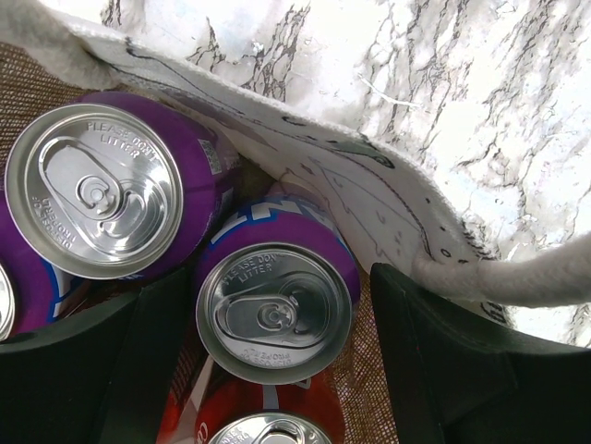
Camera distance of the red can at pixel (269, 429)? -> 13.9 cm.
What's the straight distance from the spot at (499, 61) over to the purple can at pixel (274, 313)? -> 20.7 cm.
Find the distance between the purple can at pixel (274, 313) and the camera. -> 12.3 cm.
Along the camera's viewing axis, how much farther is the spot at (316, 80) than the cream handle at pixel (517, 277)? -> 14.5 cm.
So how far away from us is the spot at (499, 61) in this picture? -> 21.8 cm.
